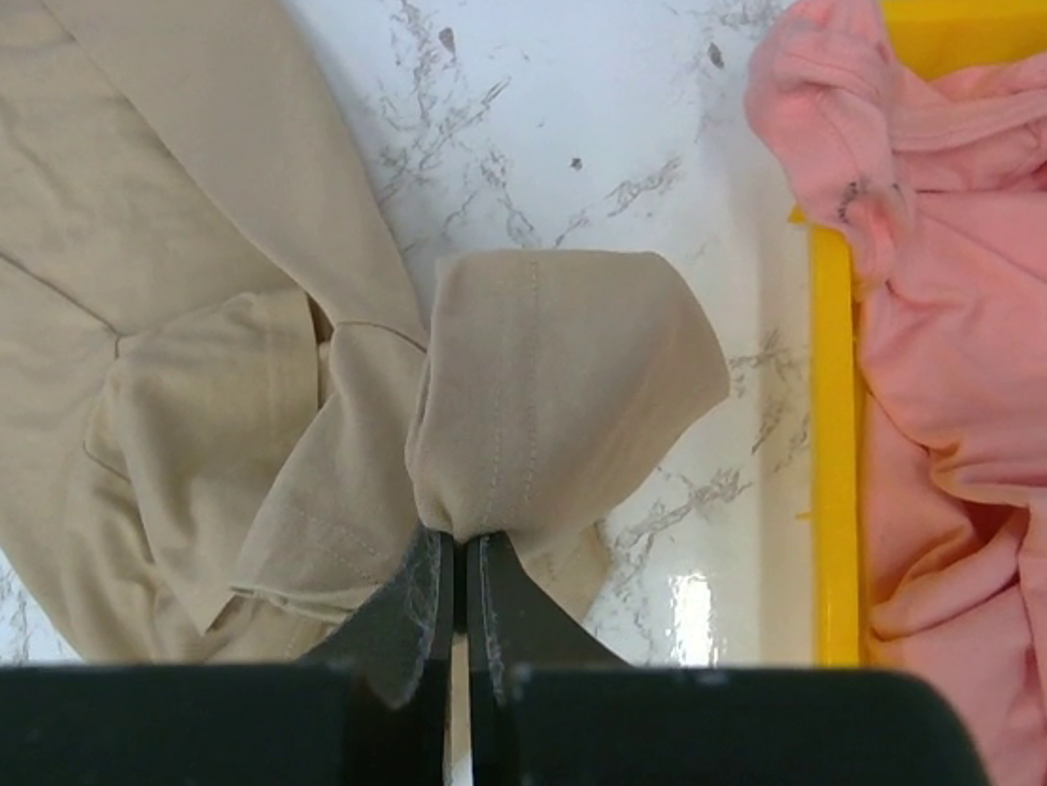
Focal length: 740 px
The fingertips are seventeen centimetres off the tabletop.
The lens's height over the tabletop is thirty-two centimetres.
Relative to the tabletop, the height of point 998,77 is four centimetres.
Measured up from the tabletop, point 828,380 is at six centimetres.
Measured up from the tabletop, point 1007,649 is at three centimetres.
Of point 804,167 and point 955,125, point 955,125 is lower.
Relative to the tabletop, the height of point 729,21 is zero centimetres.
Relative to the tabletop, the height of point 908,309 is two centimetres.
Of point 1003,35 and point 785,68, point 785,68 is higher.
